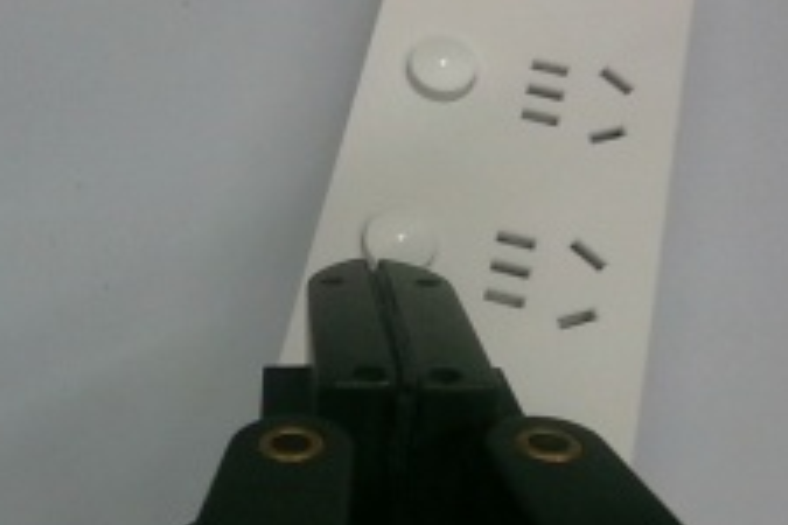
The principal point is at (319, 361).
x, y, z in cm of the round button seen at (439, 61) relative to the camera (x right, y down, z forward)? -> 2.6, -6.5, 16.4
pos of the power strip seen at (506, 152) relative to cam, x right, y down, z forward, in cm -> 3.9, -4.4, 16.0
